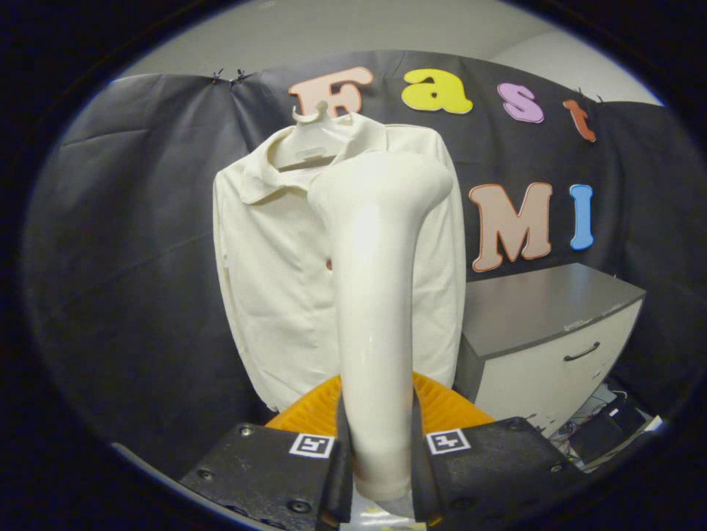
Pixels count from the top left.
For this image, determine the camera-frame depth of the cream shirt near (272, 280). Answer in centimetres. 34.4 centimetres.
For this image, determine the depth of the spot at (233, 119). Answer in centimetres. 50.5 centimetres.
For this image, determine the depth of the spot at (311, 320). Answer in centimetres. 34.6 centimetres.
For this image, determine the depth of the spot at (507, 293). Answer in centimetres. 45.9 centimetres.
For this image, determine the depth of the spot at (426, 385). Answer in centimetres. 10.7 centimetres.
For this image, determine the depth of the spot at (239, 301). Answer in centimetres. 36.1 centimetres.
